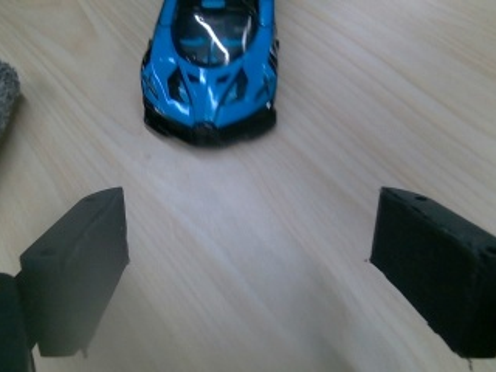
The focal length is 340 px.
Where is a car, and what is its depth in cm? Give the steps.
Location: (210, 59)
Endpoints: (141, 72), (276, 72)
Apparent size = 276 - 141 = 135 px
Actual size ≈ 6.5 cm
Distance = focal length · actual size / apparent size = 340 · 6.5 / 135 = 16.4 cm
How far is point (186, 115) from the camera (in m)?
0.16
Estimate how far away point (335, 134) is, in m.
0.17
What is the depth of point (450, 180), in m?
0.15
